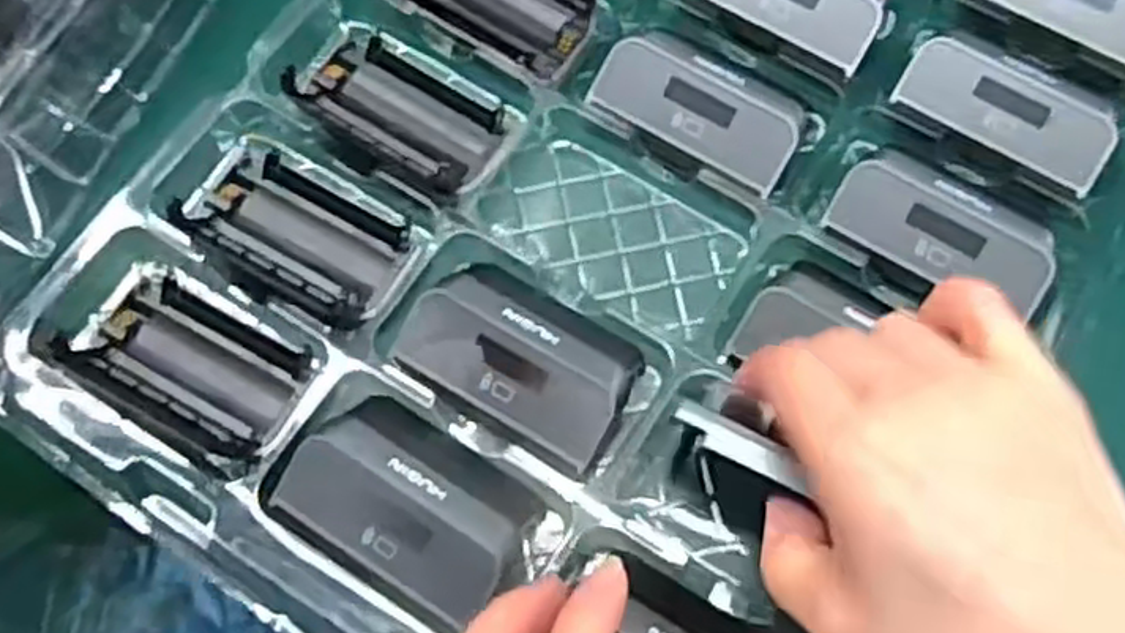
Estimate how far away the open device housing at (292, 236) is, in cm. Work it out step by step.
Edges: (199, 186), (389, 292)
True size ≈ 7.5 cm
Apparent size = √((389 - 199)² + (292 - 186)²) = 218 px
Focal length ≈ 1070 px
Depth = focal length · true size / apparent size = 1070 · 7.5 / 218 = 36.8 cm
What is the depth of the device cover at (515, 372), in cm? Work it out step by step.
Edges: (413, 300), (618, 426)
True size ≈ 7.7 cm
Apparent size = √((618 - 413)² + (426 - 300)²) = 241 px
Depth = focal length · true size / apparent size = 1070 · 7.7 / 241 = 34.2 cm
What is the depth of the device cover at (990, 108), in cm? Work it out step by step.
Edges: (907, 63), (1108, 163)
True size ≈ 7.9 cm
Apparent size = √((1108 - 907)² + (163 - 63)²) = 225 px
Depth = focal length · true size / apparent size = 1070 · 7.9 / 225 = 37.6 cm
